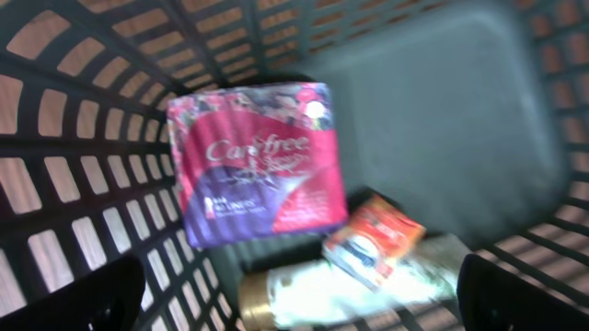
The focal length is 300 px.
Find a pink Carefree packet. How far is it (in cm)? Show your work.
Position in the image: (262, 157)
Edges: (175, 173), (337, 152)
Apparent size = sqrt((337 - 175)^2 + (173 - 152)^2) = 163 px
True size: about 12.7 cm
Depth = focal length * true size / apparent size = 300 * 12.7 / 163 = 23.4 cm
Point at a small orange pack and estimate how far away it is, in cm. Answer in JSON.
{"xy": [374, 241], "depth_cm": 25.1}
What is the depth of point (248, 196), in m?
0.229
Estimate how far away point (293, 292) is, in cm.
25.1
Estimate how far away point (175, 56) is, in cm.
18.4
